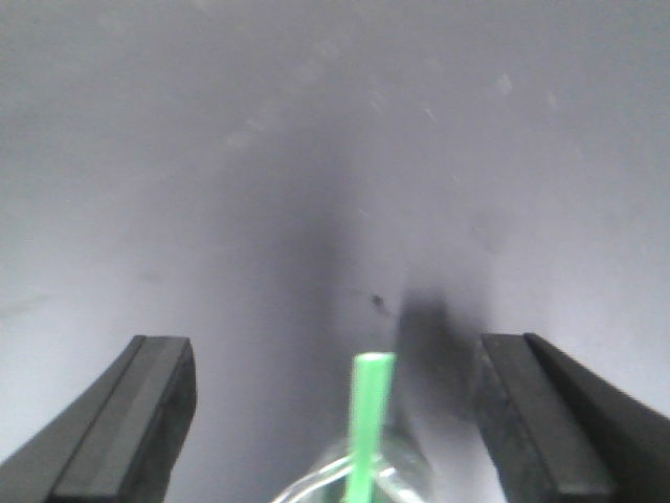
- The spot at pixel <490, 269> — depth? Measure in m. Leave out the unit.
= 0.178
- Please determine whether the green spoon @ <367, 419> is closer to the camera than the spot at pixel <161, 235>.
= yes
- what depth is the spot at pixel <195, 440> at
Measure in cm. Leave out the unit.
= 18.6
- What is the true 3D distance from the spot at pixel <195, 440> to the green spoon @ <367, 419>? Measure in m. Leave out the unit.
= 0.063
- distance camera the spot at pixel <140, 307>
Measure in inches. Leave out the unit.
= 7.8
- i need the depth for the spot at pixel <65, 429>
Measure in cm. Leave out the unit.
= 8.0
